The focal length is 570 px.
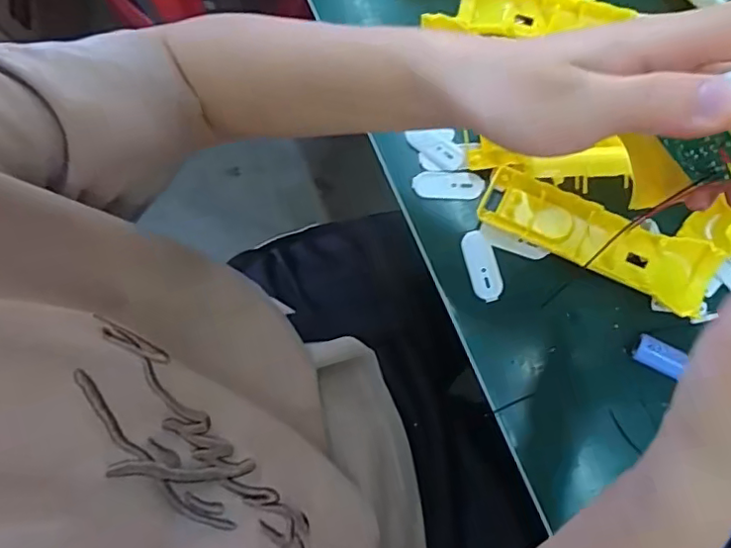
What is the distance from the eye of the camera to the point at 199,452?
29.4cm

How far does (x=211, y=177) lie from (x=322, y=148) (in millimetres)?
243

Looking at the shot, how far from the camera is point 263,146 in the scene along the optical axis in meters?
1.275

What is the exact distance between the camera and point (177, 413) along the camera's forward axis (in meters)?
0.290

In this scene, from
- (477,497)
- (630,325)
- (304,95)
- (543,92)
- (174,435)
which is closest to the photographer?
(543,92)

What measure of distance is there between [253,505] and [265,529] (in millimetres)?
14

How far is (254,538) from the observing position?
0.900 ft

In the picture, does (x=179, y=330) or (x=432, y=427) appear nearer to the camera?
(x=179, y=330)

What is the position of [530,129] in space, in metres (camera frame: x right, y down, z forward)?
(0.060, -0.053, 0.199)

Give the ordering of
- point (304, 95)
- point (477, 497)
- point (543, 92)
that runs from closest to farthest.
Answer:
1. point (543, 92)
2. point (304, 95)
3. point (477, 497)

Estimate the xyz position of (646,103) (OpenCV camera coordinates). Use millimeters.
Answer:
(89, -55, 167)

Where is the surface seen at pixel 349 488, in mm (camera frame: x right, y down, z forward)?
(-7, 138, 379)

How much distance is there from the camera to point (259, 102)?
13.47 inches

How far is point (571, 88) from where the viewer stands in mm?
183

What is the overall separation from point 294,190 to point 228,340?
92.0cm

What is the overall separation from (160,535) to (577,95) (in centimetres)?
23.3

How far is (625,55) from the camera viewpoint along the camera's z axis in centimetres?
17.6

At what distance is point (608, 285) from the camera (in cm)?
37.0

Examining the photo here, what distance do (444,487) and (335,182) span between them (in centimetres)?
88.3

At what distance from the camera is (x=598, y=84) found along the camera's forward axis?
0.584 ft

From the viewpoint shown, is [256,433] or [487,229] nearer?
[256,433]

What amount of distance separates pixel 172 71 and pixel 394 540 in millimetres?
342

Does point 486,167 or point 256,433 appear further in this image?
point 486,167
